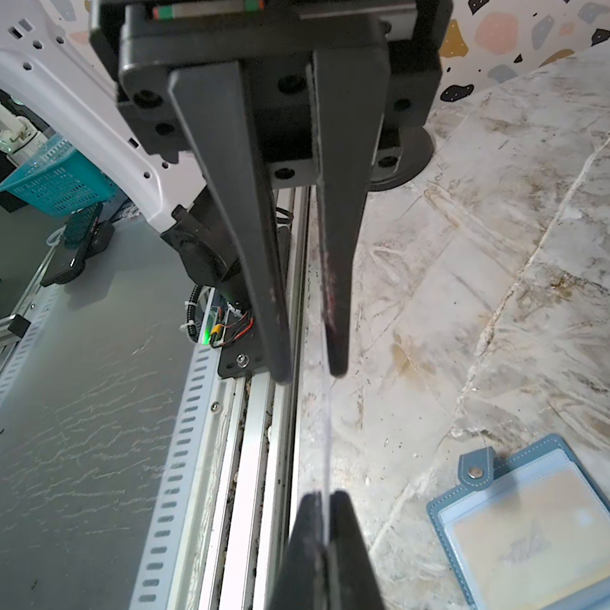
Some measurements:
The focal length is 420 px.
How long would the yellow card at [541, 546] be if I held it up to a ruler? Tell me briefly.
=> Roughly 8.7 cm.
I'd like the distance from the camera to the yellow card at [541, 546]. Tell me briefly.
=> 25.6 cm from the camera.
